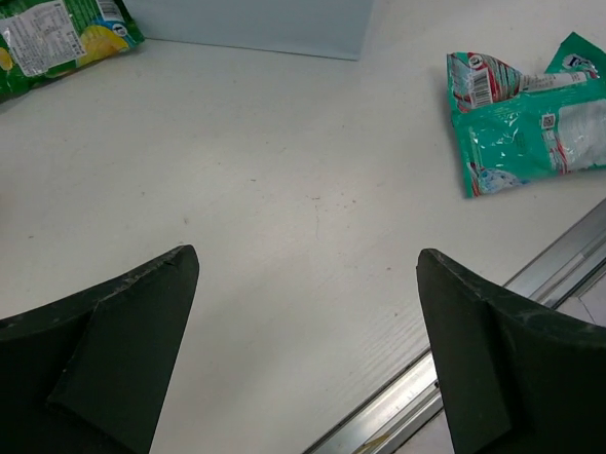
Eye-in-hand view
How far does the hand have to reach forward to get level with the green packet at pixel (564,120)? 8.1 in
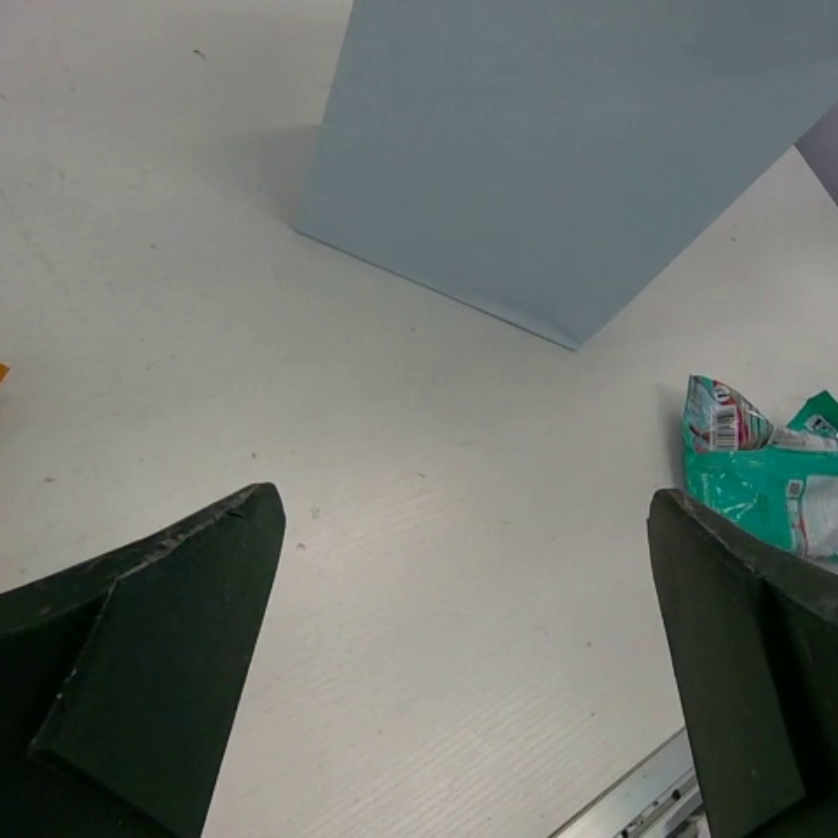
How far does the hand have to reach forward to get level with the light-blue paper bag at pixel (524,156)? 10.0 in
